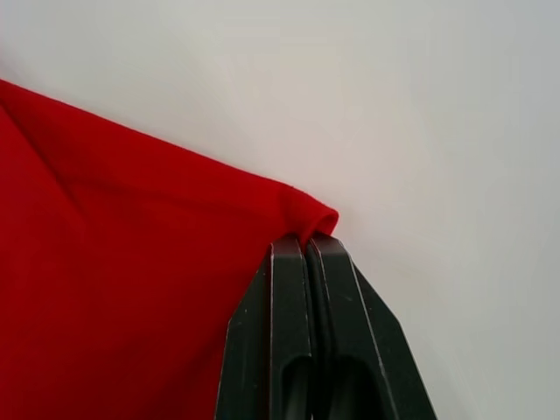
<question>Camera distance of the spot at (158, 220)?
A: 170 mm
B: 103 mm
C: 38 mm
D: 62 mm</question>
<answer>B</answer>
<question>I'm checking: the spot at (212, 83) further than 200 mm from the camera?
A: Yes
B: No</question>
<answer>B</answer>
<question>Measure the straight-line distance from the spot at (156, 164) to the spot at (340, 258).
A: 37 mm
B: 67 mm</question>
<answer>B</answer>
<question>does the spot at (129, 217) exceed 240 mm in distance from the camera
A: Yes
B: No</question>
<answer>B</answer>
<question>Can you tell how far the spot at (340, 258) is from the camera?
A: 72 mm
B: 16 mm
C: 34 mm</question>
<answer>A</answer>
